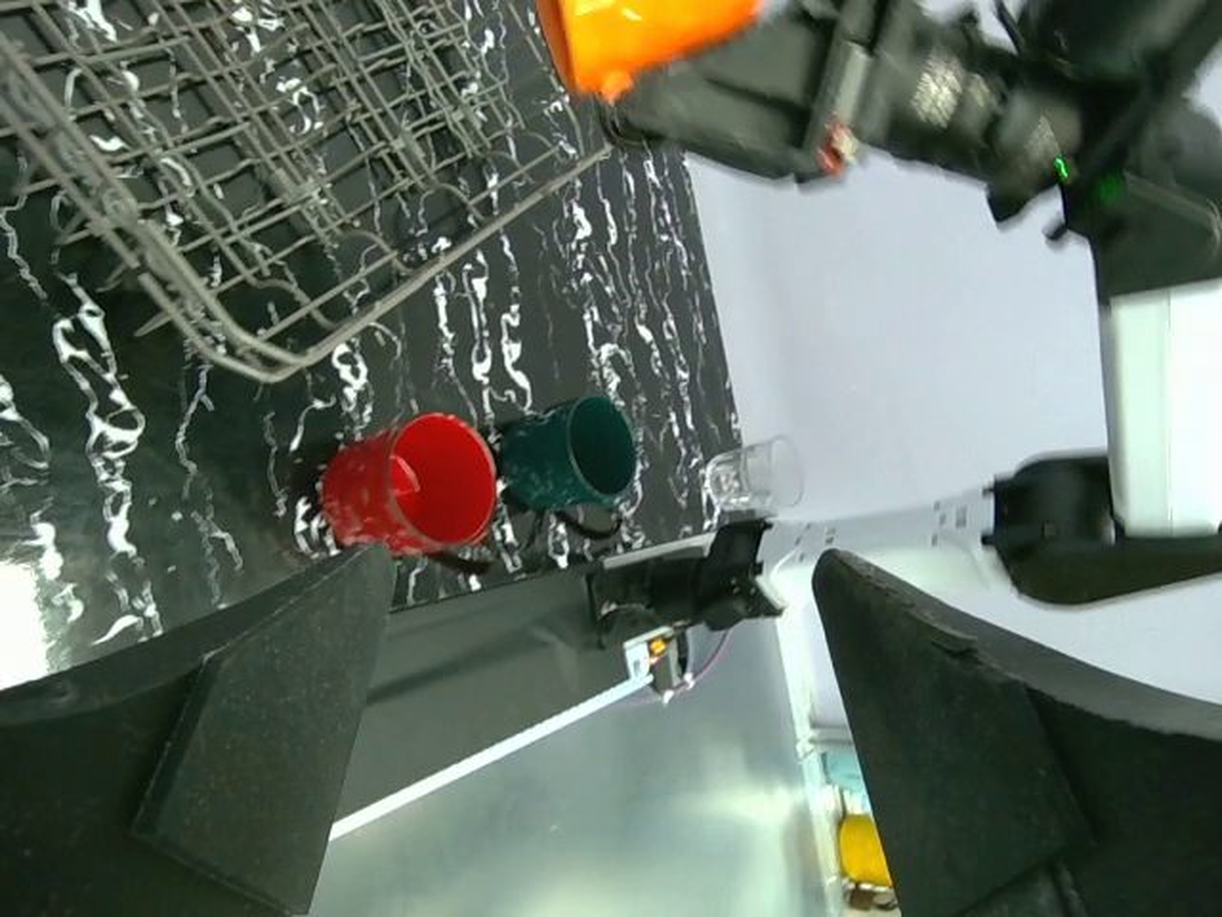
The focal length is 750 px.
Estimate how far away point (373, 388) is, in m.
0.548
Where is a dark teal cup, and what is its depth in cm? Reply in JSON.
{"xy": [541, 467], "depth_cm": 60.6}
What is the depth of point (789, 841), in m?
0.888
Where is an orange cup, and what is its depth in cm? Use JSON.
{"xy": [600, 39], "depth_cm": 28.9}
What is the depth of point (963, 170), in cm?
34.0
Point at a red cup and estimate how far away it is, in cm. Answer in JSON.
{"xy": [375, 497], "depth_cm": 45.7}
